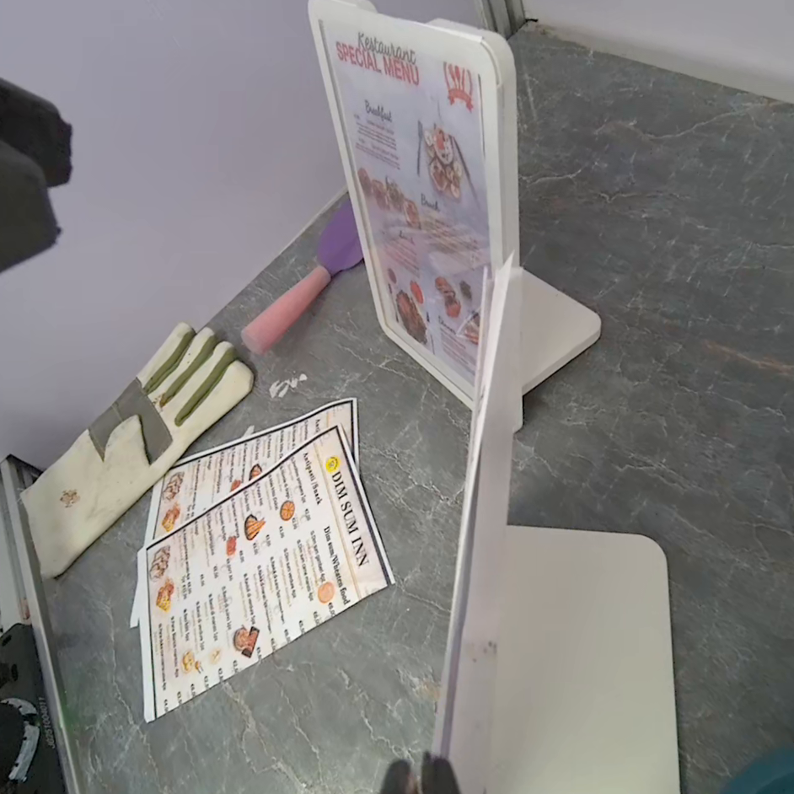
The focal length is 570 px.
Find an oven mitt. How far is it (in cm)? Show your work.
Position in the image: (190, 381)
Edges: (31, 535), (229, 344)
Span in pixels = √((229 − 31)² + (535 − 344)²) = 275 px
True span ≈ 26.0 cm
Depth = focal length × true span / span in pixels = 570 × 26.0 / 275 = 53.9 cm
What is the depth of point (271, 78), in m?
0.55
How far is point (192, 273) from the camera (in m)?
0.60
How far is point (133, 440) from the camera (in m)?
0.54
